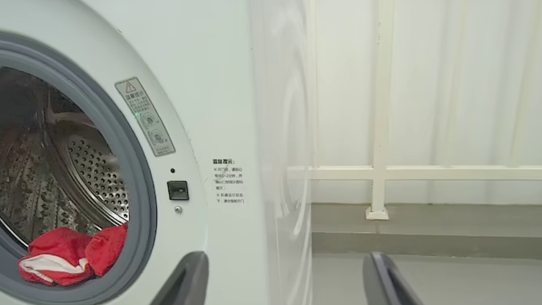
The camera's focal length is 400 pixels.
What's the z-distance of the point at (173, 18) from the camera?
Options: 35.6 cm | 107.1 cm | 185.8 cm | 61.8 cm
35.6 cm
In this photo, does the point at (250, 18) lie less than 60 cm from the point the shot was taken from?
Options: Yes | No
Yes
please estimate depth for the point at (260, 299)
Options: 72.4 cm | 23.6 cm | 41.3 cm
41.3 cm
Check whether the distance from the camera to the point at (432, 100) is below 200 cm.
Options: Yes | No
Yes
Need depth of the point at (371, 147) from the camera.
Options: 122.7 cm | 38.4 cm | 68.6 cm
122.7 cm
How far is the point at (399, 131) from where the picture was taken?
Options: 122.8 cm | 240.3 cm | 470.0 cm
122.8 cm
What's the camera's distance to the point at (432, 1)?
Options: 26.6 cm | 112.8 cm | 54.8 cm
112.8 cm
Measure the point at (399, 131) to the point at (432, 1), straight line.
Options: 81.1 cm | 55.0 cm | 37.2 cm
37.2 cm
